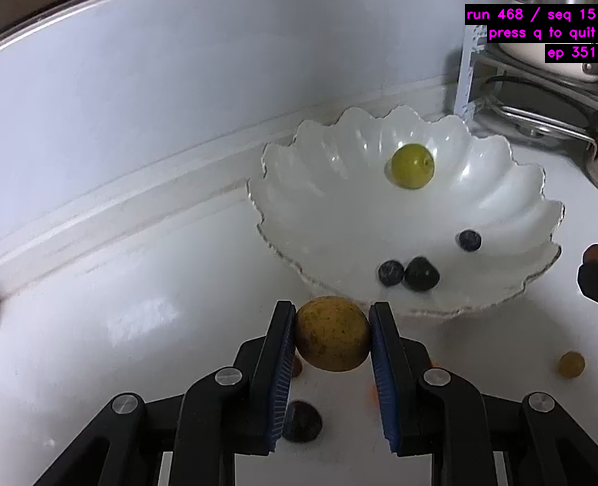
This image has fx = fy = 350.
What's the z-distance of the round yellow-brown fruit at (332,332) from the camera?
About 10.5 centimeters.
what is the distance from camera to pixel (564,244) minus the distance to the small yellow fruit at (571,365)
About 10.4 centimeters.
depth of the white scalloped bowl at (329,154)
About 37.3 centimeters.
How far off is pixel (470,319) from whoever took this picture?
About 25.7 centimeters.
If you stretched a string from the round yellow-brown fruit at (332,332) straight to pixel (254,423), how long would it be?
About 4.5 centimeters.
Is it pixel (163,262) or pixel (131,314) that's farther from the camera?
Pixel (163,262).
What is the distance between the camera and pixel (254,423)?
About 6.6 centimeters.
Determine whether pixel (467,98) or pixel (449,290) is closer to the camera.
Pixel (449,290).
